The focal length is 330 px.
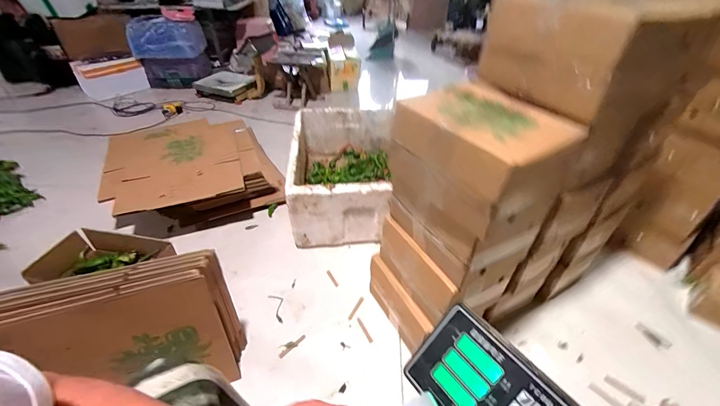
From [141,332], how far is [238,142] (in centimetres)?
83.5

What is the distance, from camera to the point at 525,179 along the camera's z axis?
46.1 centimetres

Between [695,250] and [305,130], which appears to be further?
[305,130]

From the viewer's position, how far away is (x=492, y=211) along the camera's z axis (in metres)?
0.497

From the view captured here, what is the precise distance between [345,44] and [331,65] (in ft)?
1.386

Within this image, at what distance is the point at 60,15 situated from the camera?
1.681 m

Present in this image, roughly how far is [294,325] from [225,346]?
22.5 cm

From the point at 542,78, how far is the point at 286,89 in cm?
174.9

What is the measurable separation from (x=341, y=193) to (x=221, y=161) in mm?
532

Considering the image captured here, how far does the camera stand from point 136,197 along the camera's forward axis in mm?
1042

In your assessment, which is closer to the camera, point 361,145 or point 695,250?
point 695,250

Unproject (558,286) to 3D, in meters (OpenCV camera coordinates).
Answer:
(0.563, 0.237, 0.925)

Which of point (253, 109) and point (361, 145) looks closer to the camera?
point (361, 145)

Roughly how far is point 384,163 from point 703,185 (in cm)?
97.0

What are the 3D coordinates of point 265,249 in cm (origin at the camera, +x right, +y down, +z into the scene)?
(-32.6, 16.1, 112.6)

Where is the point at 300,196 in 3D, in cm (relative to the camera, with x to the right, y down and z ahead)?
(-17.5, -1.8, 95.9)

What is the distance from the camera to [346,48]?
2308mm

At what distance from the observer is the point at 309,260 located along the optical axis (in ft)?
3.595

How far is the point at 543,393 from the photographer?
16.44 inches

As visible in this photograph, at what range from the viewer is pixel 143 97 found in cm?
188.3

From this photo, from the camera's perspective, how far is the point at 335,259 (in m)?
1.101

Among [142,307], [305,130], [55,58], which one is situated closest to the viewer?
[142,307]

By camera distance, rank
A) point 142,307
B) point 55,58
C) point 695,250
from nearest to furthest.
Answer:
point 142,307 → point 695,250 → point 55,58
